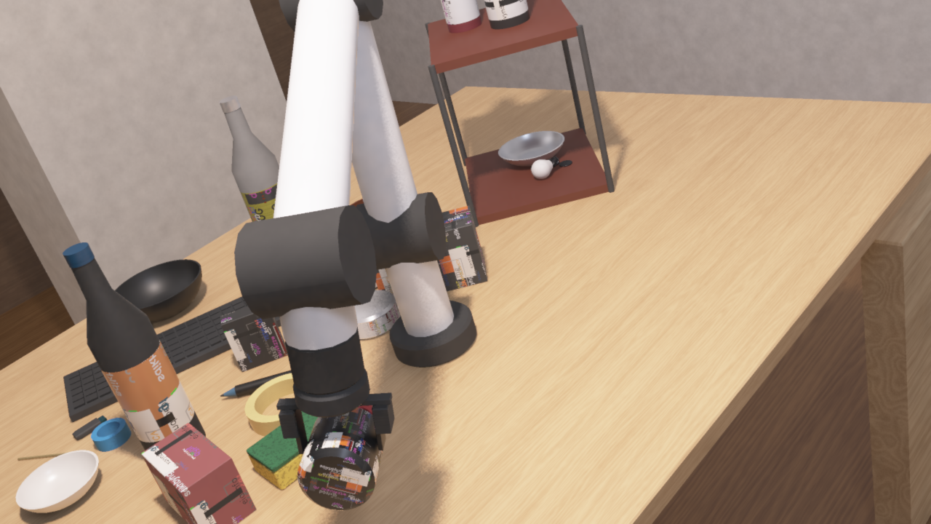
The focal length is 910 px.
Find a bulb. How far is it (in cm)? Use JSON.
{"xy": [544, 167], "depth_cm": 157.9}
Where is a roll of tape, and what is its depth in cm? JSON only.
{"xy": [110, 434], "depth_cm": 122.7}
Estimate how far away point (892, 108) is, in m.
1.527
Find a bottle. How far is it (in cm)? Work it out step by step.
Location: (130, 355)
Opposite edges: (97, 361), (155, 332)
Apparent size = √((155 - 97)² + (361 - 332)²) = 65 px
Real size ≈ 7.4 cm
Depth = focal length × real size / apparent size = 910 × 7.4 / 65 = 103.6 cm
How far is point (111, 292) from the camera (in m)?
1.086
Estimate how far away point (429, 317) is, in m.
1.197
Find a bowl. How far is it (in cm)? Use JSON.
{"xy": [163, 287], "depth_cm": 160.1}
